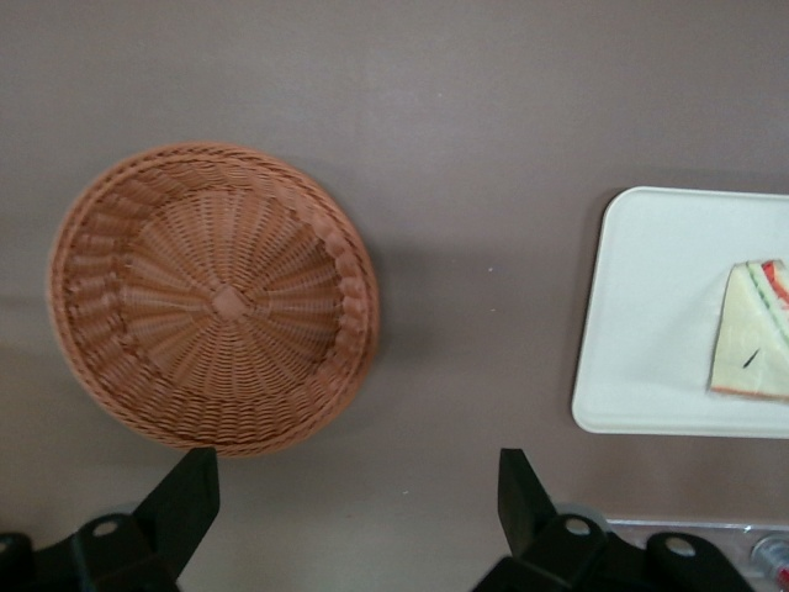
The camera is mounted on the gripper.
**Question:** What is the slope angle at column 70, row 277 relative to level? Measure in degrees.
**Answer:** 60°.

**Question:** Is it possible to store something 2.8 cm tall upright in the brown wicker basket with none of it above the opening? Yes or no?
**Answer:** Yes.

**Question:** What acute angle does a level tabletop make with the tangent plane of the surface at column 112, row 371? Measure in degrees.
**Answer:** 59°.

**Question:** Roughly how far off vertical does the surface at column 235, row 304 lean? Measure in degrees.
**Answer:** 87°.

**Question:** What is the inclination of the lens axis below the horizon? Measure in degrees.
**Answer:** 75°.

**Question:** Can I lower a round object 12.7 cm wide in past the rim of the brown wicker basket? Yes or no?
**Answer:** Yes.

